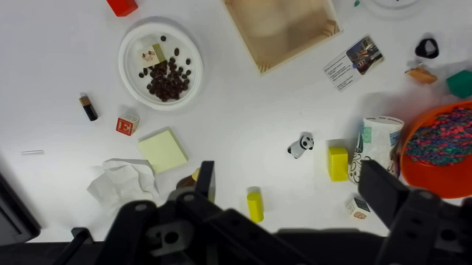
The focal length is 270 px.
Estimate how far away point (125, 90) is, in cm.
51.6
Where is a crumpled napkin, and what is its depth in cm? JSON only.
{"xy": [123, 182], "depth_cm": 60.3}
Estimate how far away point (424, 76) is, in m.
0.428
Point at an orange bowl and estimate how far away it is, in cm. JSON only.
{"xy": [427, 182], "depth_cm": 46.9}
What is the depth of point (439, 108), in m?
0.419
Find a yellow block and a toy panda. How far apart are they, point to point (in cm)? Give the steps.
Yellow block: pixel (337, 163), depth ≈ 49.8 cm
Toy panda: pixel (300, 147), depth ≈ 52.4 cm
Offset across the image ≈ 6.9 cm
Depth offset = 52.4 − 49.8 = 2.6 cm
Distance = √(offset across the image² + depth offset²) = √(6.9² + 2.6²) = 7.4 cm
